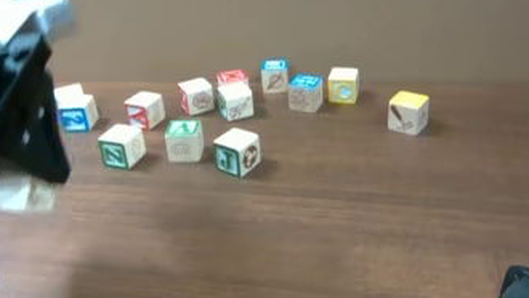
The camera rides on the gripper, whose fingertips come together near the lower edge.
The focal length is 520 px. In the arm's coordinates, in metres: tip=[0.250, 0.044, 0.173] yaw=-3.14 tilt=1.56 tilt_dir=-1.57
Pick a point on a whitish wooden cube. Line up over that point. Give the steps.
Whitish wooden cube: at (239, 148)
Going straight down, the gripper lands: below the image
Offset right in the image ≈ -0.021 m
Offset up in the image ≈ 0.321 m
Image right, in the arm's axes = (cos(yaw), sin(yaw)) = (cos(-3.14), sin(-3.14)) = (-1.000, -0.002)
Image up, in the arm's axes = (-sin(yaw), cos(yaw)) = (0.002, -1.000)
Move = offset right × image right + offset up × image up = -0.021 × (-1.000, -0.002) + 0.321 × (0.002, -1.000) = (0.022, -0.321) m
New position = tip + move = (0.250, 0.044) + (0.022, -0.321) = (0.272, -0.277) m
Length of the move = √(0.022² + (-0.321)²) = 0.322 m
Lined up before moving (within 0.02 m)? 0.322 ≥ 0.02, so no
